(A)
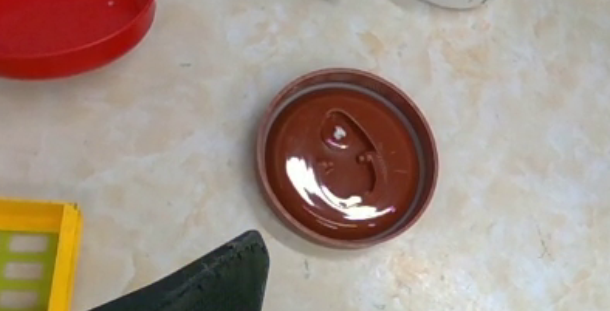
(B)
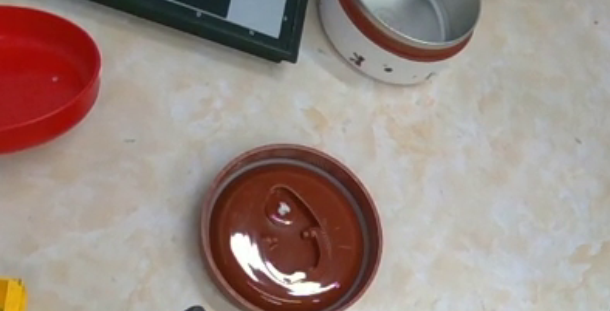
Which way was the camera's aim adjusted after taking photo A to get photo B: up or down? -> up
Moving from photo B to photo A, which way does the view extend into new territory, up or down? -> down
